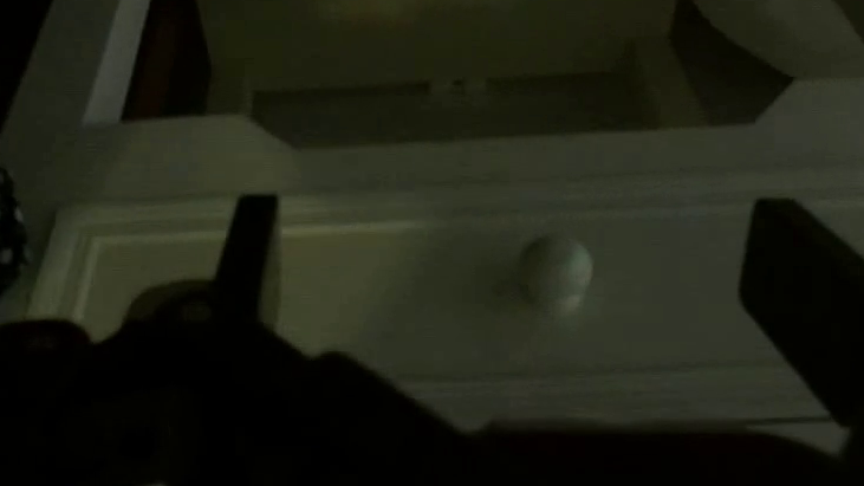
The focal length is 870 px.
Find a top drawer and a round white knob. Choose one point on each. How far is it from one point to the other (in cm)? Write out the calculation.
Top drawer: pixel (398, 318), depth ≈ 23.8 cm
Round white knob: pixel (556, 274), depth ≈ 22.6 cm
Difference in the image plane ≈ 4.3 cm
Depth difference = 23.8 - 22.6 = 1.2 cm
Distance = √(difference in the image plane² + depth difference²) = √(4.3² + 1.2²) = 4.5 cm
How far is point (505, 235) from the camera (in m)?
0.253
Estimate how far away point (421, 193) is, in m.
0.261
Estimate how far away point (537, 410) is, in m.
0.214
